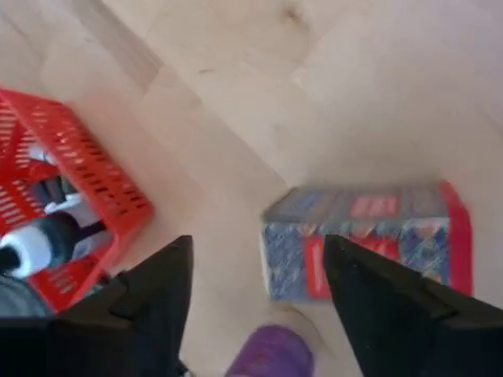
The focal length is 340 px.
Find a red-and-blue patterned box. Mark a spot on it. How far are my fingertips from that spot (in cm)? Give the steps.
Where the fingertips would meet: pixel (257, 248), depth ≈ 10.9 cm
Red-and-blue patterned box: pixel (406, 220), depth ≈ 12.4 cm
Ahead = object depth - fingertip depth = 12.4 - 10.9 = 1.5 cm
Right of the fingertips ≈ 5.6 cm
Down from the fingertips ≈ -0.8 cm
Straight-line distance = √(ahead² + right² + down²) = √(1.5² + 5.6² + (-0.8)²) = 5.9 cm
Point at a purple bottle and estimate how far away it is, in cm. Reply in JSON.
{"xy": [276, 355], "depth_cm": 18.4}
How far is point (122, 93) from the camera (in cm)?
25.6
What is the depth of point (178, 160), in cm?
24.7
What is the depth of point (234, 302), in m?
0.256
